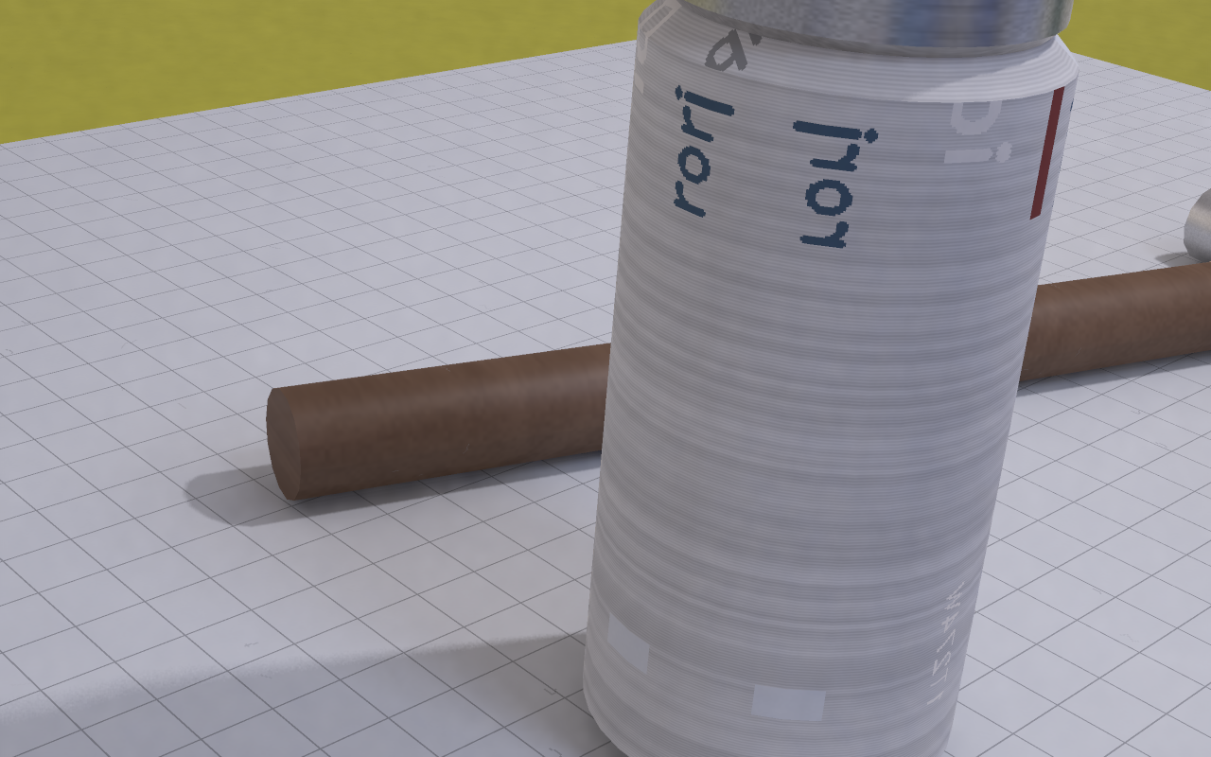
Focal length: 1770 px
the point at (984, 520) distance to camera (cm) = 28.9
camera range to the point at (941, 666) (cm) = 29.5
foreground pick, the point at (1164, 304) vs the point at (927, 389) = point at (927, 389)
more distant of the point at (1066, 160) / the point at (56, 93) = point at (56, 93)
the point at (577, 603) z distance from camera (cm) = 35.8
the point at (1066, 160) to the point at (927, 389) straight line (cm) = 42.6
